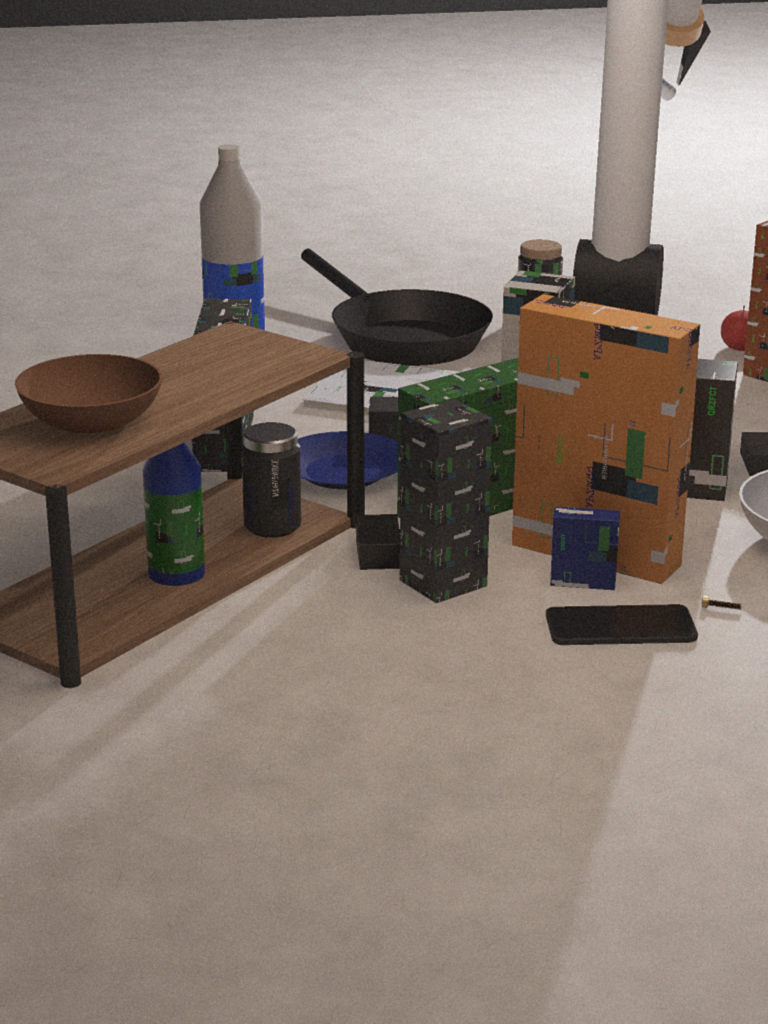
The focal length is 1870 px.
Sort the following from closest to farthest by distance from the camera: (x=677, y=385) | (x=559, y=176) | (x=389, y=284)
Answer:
(x=677, y=385), (x=389, y=284), (x=559, y=176)

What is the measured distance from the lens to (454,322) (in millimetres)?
2848

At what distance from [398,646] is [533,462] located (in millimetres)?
296

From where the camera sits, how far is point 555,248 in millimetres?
2811

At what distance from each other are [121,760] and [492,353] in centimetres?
117.5

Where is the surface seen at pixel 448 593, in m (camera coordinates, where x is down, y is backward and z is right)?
(0.089, -2.040, 0.070)

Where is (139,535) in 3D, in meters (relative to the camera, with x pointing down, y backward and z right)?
(0.027, -2.161, -0.283)

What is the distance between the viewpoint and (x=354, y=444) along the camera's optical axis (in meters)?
2.161

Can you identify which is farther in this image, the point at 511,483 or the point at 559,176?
the point at 559,176

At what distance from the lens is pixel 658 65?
2.459 meters

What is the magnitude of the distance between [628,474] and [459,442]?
20.6 cm

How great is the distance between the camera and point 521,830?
5.410ft

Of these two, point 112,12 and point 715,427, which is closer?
point 715,427

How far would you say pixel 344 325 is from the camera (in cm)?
279.6

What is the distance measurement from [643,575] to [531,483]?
0.164 metres

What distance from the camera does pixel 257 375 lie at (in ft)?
6.773

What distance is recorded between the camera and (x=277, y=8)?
16.899 ft
